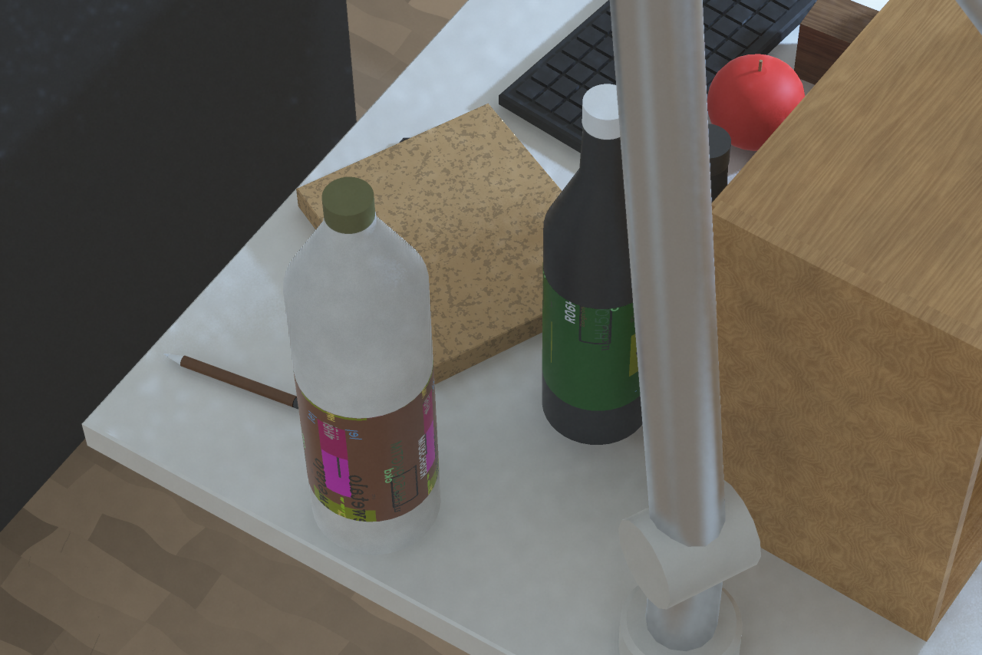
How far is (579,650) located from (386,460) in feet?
0.589

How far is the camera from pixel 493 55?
5.945 ft

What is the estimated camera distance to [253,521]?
1.548m

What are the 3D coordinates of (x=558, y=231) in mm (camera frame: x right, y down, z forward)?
(42, -61, 1433)

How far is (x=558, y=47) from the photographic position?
5.895ft

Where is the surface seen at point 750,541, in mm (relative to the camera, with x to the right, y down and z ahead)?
(155, 128, 1357)

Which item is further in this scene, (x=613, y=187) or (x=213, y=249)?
(x=213, y=249)

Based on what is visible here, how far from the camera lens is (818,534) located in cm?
146.6

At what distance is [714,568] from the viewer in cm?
135.3

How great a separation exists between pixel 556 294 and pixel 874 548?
0.848 feet

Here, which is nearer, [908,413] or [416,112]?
[908,413]

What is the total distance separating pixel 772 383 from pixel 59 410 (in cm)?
109.6

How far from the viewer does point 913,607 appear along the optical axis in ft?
4.775

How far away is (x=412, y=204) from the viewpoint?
5.532ft

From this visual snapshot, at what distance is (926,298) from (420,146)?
0.556 meters

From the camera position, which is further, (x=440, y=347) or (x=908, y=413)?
(x=440, y=347)

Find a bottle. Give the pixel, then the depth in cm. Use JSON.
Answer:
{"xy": [591, 291], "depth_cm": 144.4}

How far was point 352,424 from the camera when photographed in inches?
55.30
